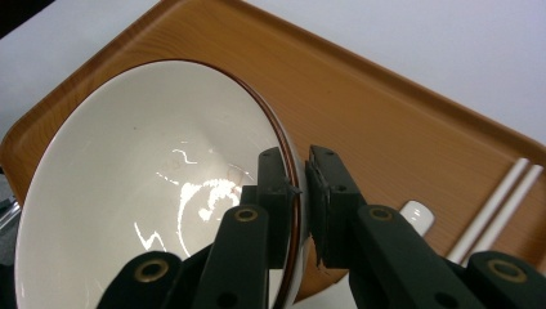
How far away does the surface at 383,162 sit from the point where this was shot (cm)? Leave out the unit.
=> 18.4
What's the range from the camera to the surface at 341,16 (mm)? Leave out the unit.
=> 253
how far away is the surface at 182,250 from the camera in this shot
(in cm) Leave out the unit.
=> 15.6
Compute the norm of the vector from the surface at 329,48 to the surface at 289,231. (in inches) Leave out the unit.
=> 7.5
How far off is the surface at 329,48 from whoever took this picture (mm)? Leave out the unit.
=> 228
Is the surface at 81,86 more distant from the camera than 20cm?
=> Yes.
